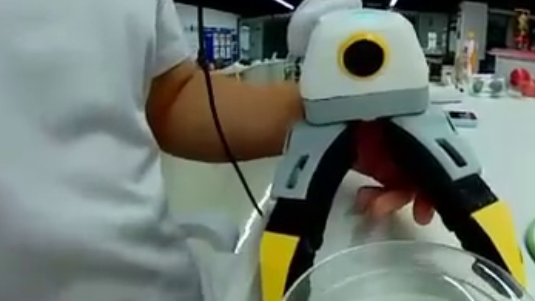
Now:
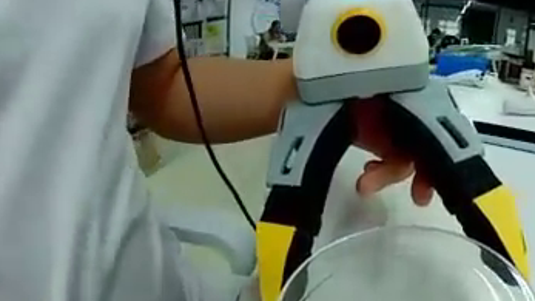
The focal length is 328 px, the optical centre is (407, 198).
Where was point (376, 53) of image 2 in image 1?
moved
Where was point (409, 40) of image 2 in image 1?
moved
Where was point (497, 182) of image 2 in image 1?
moved
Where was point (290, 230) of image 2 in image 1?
moved
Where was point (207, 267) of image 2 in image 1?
[201, 250]
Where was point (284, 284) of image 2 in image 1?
moved
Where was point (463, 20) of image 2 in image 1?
hidden
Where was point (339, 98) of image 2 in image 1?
moved
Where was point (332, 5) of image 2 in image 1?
moved
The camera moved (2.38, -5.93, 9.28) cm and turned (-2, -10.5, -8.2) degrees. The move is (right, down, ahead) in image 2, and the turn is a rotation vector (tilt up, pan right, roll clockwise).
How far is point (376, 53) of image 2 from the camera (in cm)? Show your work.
Match in image 1: it moved, so can't triangulate
Depth ~ 16.2 cm
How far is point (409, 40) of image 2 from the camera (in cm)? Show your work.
Match in image 1: it moved, so can't triangulate
Depth ~ 16.2 cm
